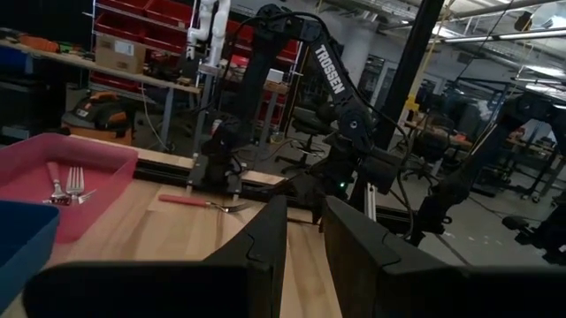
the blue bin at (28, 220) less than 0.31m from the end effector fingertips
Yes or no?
no

